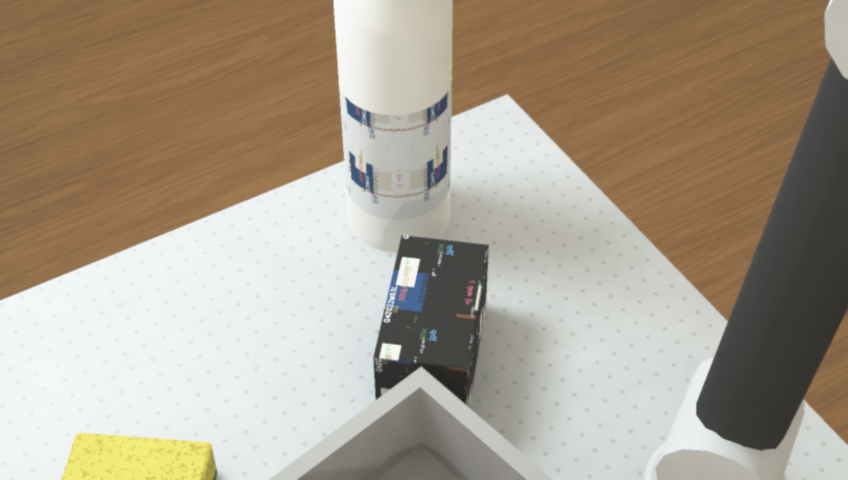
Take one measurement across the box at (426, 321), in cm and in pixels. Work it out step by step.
Physical span ≈ 7.5 cm
Edges: (383, 314), (481, 330)
Span in pixels = √((481 − 383)² + (330 − 314)²) = 99 px
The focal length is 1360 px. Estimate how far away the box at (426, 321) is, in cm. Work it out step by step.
Depth = focal length × physical span ÷ span in pixels = 1360 × 7.5 ÷ 99 = 103.0 cm
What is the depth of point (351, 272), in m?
1.127
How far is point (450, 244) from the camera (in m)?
1.048
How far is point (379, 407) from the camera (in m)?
0.941
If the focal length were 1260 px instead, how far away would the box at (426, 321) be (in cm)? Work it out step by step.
Depth = focal length × physical span ÷ span in pixels = 1260 × 7.5 ÷ 99 = 95.5 cm
